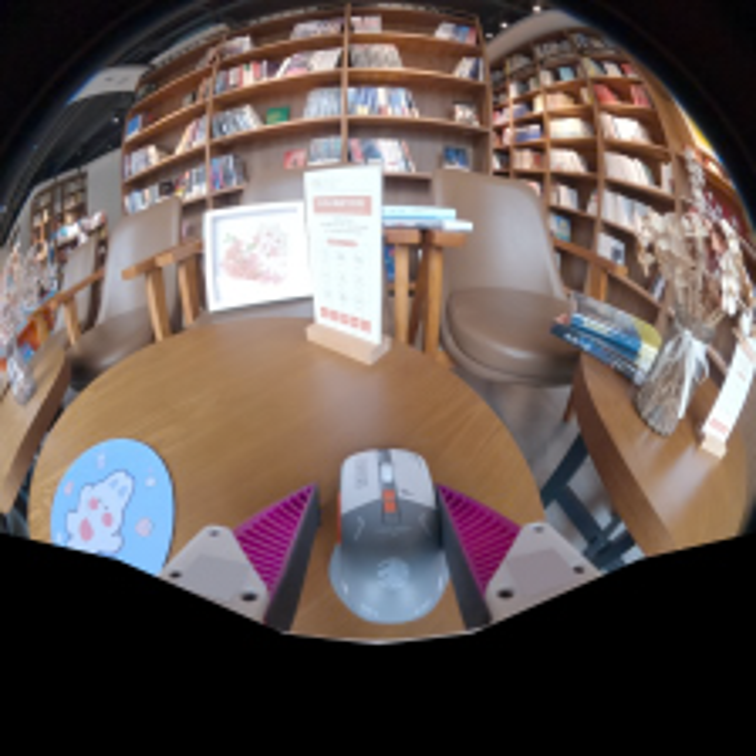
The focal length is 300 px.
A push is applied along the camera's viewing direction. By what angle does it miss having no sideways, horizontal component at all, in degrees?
~53 deg.
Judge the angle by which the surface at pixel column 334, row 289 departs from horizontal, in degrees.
~89 deg.
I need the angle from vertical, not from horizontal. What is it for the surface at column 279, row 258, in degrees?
~29 deg.
